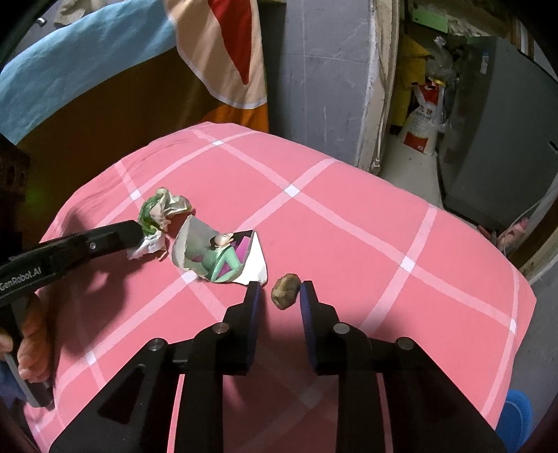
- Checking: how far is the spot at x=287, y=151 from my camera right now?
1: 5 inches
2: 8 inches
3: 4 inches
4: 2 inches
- 2
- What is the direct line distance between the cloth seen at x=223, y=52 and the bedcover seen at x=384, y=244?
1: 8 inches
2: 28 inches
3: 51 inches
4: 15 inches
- 4
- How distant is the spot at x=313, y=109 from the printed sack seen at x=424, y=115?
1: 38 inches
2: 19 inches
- 1
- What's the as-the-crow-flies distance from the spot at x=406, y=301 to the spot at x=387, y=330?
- 1 inch
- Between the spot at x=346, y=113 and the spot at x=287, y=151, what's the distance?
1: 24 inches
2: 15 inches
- 2
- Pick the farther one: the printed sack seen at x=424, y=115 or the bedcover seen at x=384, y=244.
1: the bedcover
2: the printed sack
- 2
